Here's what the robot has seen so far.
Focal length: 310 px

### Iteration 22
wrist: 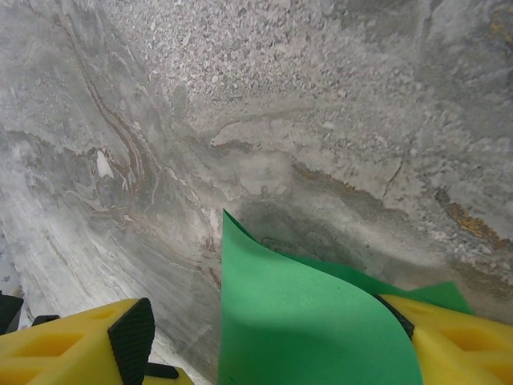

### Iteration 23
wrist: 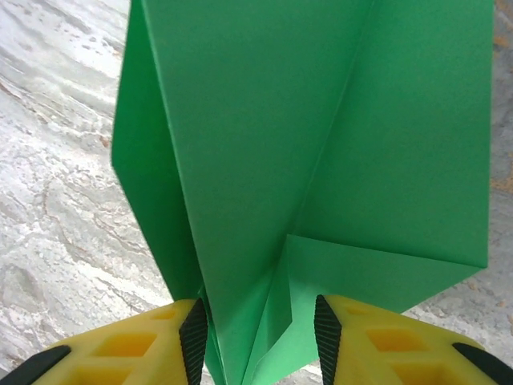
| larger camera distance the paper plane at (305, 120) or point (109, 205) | point (109, 205) |
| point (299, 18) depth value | 6.2cm |
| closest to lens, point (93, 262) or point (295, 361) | point (295, 361) |
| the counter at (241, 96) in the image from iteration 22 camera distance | 10.7cm |
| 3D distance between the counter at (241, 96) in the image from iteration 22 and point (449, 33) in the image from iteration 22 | 6.2cm |
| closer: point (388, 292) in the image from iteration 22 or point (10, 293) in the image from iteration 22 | point (388, 292) in the image from iteration 22 |
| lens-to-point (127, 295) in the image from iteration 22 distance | 23.1cm |
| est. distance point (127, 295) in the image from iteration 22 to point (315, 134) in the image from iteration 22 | 20.3cm |
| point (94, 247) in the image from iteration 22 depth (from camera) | 25.1cm |
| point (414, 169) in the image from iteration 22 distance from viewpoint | 7.6cm |
